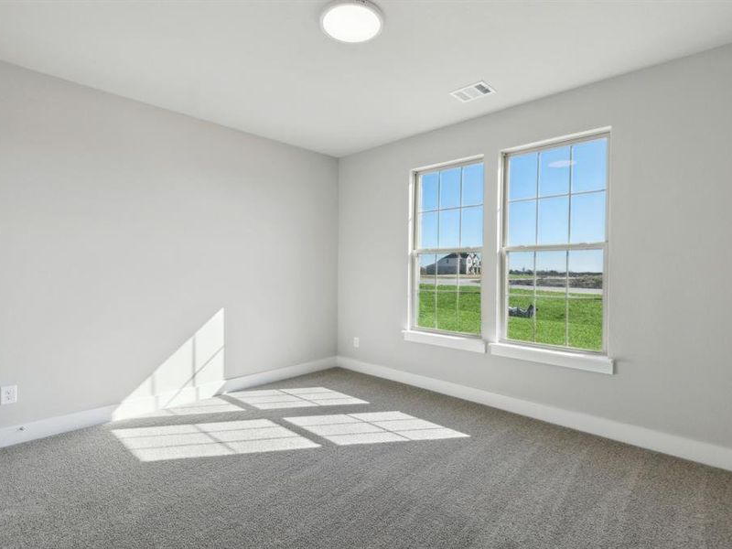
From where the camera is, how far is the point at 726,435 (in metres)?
2.63

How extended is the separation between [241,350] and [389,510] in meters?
2.62

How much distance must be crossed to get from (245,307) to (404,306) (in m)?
1.74

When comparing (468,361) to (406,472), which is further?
(468,361)

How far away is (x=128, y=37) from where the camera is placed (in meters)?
2.56

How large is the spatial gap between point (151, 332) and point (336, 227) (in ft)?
8.29

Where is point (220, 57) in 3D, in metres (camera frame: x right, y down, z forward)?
(-1.00, -1.50, 2.78)

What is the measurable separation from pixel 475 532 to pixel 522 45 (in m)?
2.87

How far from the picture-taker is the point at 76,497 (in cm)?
223

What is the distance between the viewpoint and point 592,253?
3.30m

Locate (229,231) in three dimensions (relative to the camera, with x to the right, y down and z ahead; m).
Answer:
(-1.42, -0.44, 4.18)

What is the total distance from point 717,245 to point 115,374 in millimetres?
4590

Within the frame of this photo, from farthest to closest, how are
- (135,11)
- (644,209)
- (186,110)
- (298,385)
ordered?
(298,385) → (186,110) → (644,209) → (135,11)

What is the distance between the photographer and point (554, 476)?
8.26ft

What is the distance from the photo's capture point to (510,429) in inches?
128

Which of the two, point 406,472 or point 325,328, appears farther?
point 325,328

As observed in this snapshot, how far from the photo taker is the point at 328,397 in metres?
4.00

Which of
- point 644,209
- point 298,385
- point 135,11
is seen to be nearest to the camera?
point 135,11

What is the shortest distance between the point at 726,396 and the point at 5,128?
5242 millimetres

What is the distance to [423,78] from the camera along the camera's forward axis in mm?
3081

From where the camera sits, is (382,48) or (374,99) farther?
(374,99)

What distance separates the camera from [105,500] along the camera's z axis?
7.22 feet

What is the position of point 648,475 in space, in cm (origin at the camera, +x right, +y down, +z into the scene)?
(176, 125, 254)
